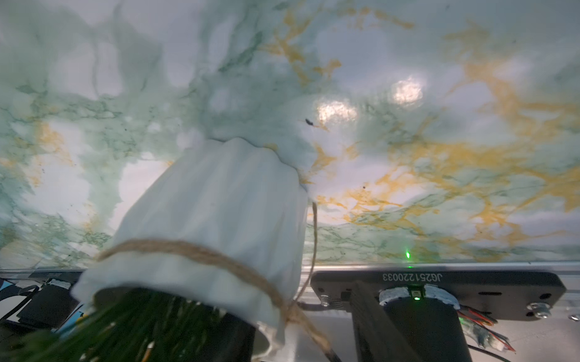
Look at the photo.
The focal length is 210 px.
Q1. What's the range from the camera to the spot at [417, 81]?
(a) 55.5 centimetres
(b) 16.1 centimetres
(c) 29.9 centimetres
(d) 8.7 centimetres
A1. (d)

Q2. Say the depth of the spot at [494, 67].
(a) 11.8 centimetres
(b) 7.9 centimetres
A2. (b)

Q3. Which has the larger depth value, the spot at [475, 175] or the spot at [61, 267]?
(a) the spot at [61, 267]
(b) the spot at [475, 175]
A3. (a)

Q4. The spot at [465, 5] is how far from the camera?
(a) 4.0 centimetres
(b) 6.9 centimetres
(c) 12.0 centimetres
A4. (b)

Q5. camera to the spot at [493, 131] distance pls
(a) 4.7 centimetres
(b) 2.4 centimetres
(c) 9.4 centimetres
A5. (c)

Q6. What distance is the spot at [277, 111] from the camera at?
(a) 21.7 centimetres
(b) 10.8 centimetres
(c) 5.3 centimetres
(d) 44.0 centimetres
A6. (b)

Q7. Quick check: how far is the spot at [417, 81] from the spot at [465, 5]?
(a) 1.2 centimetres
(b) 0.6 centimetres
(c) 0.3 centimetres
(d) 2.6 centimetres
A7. (d)

